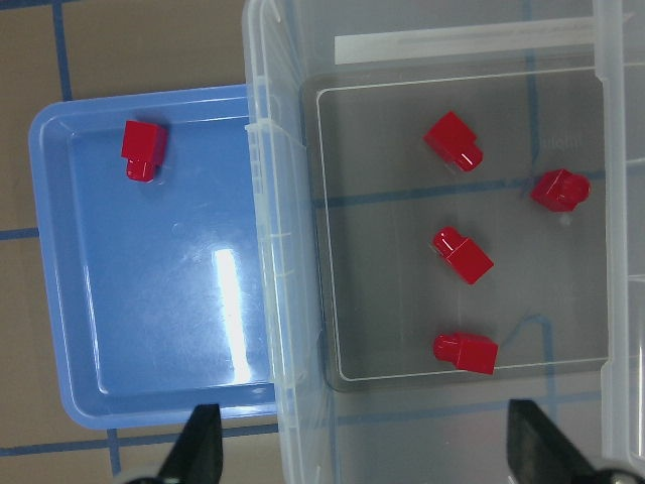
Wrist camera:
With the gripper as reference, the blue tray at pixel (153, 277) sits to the left.
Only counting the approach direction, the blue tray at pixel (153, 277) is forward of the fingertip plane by 33.7 centimeters.
